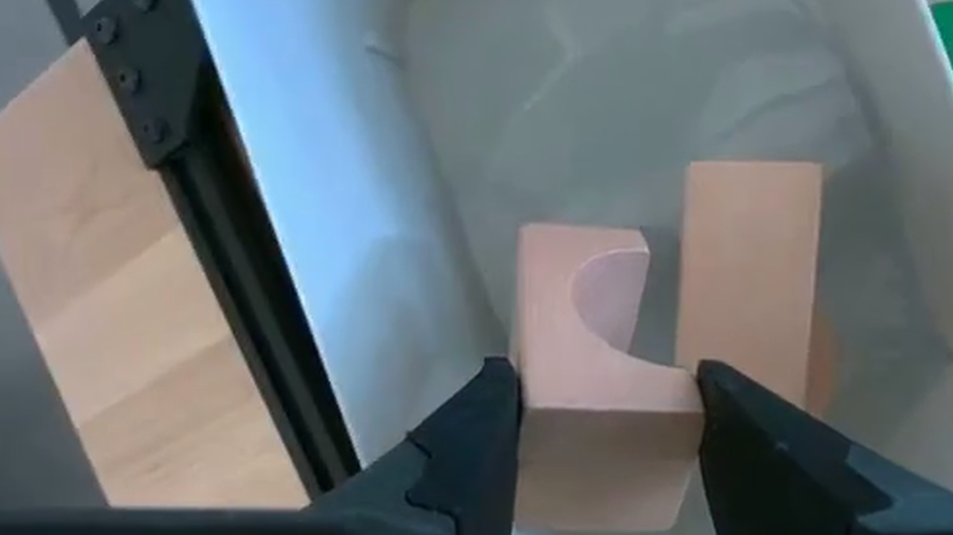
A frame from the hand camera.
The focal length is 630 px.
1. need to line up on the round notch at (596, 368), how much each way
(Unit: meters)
0.003 meters to the left; 0.005 meters up.
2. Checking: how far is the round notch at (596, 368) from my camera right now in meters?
~0.108 meters.
